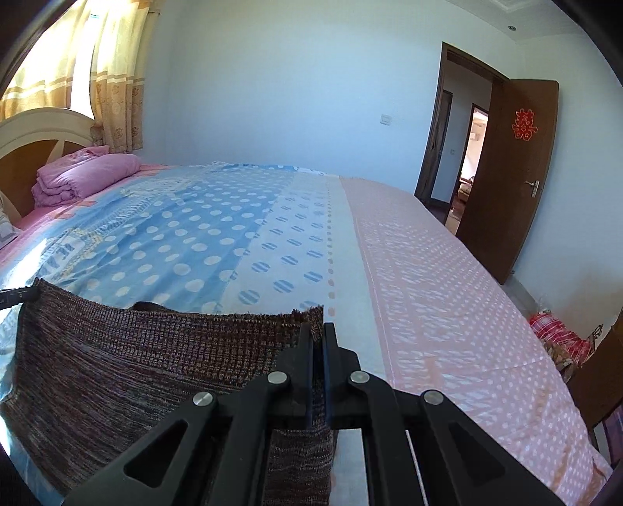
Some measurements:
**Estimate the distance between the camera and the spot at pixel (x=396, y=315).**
33 centimeters

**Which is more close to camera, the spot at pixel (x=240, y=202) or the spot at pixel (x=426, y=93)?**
The spot at pixel (x=240, y=202)

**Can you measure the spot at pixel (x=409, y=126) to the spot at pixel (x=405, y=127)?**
4 centimeters

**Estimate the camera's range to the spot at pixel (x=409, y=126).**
181 centimeters

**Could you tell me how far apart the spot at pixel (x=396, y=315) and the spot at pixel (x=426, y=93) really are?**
222 centimeters

